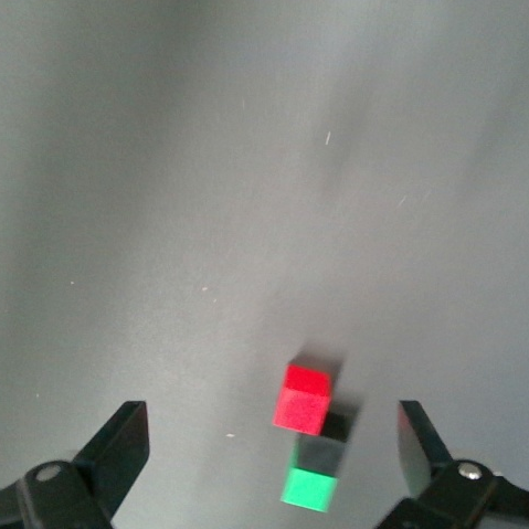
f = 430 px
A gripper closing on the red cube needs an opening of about 3.6cm.
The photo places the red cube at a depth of 30.6cm.
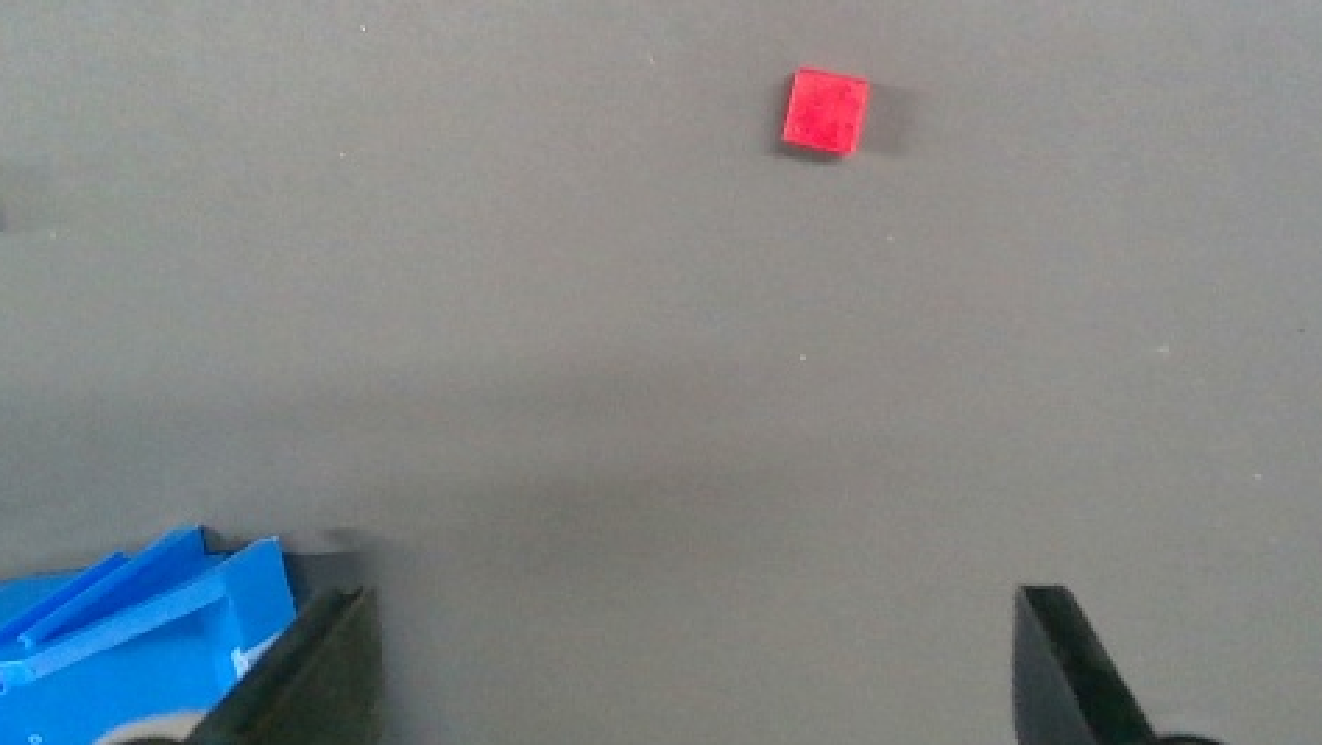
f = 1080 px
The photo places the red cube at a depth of 53.1cm.
